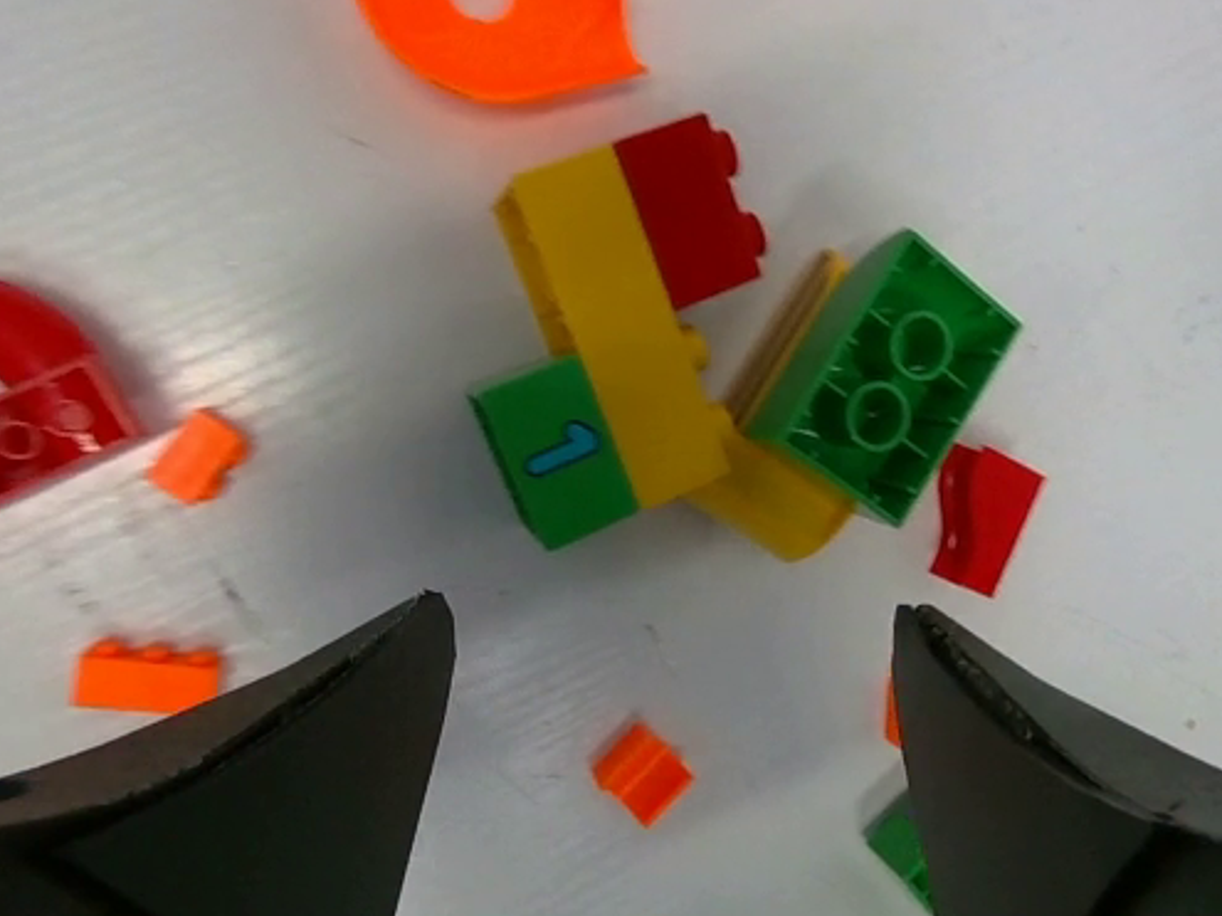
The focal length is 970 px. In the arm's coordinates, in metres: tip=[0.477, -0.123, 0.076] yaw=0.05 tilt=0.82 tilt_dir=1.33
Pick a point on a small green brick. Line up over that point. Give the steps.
Small green brick: pixel (559, 455)
Going straight down, the gripper lands at: (593, 555)
Offset right in the image ≈ -0.013 m
Offset up in the image ≈ 0.024 m
Image right, in the arm's axes = (cos(yaw), sin(yaw)) = (cos(0.05), sin(0.05)) = (0.999, 0.050)
Image up, in the arm's axes = (-sin(yaw), cos(yaw)) = (-0.050, 0.999)
Move = offset right × image right + offset up × image up = -0.013 × (0.999, 0.050) + 0.024 × (-0.050, 0.999) = (-0.014, 0.023) m
New position = tip + move = (0.477, -0.123) + (-0.014, 0.023) = (0.463, -0.100) m
Distance to move = √((-0.014)² + 0.023²) = 0.027 m
Lined up before moving (within 0.02 m)? 0.027 ≥ 0.02, so no
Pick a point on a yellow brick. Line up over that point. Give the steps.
Yellow brick: pixel (613, 314)
Going straight down, the gripper lands at: (593, 555)
Offset right in the image ≈ -0.003 m
Offset up in the image ≈ 0.048 m
Image right, in the arm's axes = (cos(yaw), sin(yaw)) = (cos(0.05), sin(0.05)) = (0.999, 0.050)
Image up, in the arm's axes = (-sin(yaw), cos(yaw)) = (-0.050, 0.999)
Move = offset right × image right + offset up × image up = -0.003 × (0.999, 0.050) + 0.048 × (-0.050, 0.999) = (-0.005, 0.048) m
New position = tip + move = (0.477, -0.123) + (-0.005, 0.048) = (0.472, -0.075) m
Distance to move = √((-0.005)² + 0.048²) = 0.048 m
Lined up before moving (within 0.02 m)? 0.048 ≥ 0.02, so no
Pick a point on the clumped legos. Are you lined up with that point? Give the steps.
Clumped legos: pixel (662, 374)
Going straight down, the gripper lands at: (593, 555)
Offset right in the image ≈ 0.007 m
Offset up in the image ≈ 0.039 m
Image right, in the arm's axes = (cos(yaw), sin(yaw)) = (cos(0.05), sin(0.05)) = (0.999, 0.050)
Image up, in the arm's axes = (-sin(yaw), cos(yaw)) = (-0.050, 0.999)
Move = offset right × image right + offset up × image up = 0.007 × (0.999, 0.050) + 0.039 × (-0.050, 0.999) = (0.005, 0.039) m
New position = tip + move = (0.477, -0.123) + (0.005, 0.039) = (0.482, -0.084) m
Distance to move = √(0.005² + 0.039²) = 0.039 m
Lined up (within 0.02 m)? 0.039 ≥ 0.02, so no
